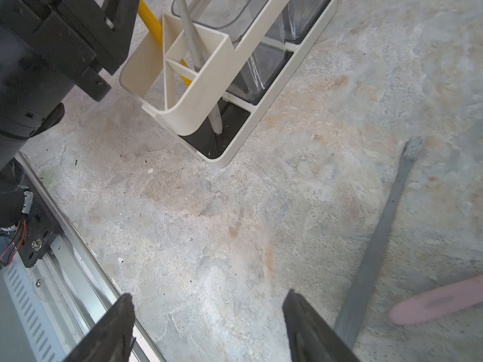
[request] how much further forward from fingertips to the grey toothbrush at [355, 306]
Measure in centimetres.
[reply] About 6.0 cm
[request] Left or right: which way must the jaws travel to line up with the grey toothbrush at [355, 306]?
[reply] Right
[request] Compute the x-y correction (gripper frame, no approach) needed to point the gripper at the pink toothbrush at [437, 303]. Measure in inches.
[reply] Right by 6.4 in; down by 2.4 in
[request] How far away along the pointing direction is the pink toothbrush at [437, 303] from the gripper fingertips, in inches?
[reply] About 1.8 in
